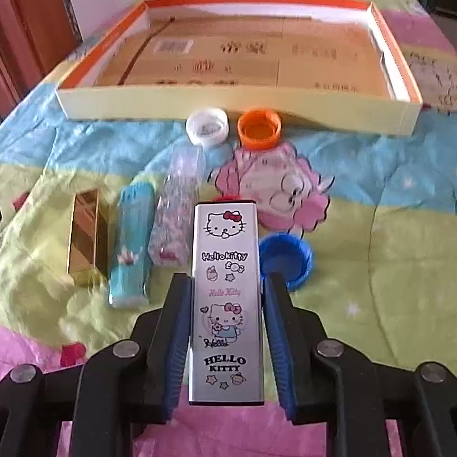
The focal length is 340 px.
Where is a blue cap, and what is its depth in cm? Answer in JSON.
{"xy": [285, 257], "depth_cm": 18.3}
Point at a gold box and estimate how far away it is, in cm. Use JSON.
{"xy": [87, 240], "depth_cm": 18.7}
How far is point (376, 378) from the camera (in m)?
0.065
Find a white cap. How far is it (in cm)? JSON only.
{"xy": [208, 126], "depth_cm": 25.9}
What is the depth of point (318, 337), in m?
0.086
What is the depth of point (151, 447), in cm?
12.6
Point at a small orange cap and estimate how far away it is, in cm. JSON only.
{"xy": [260, 127], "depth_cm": 25.1}
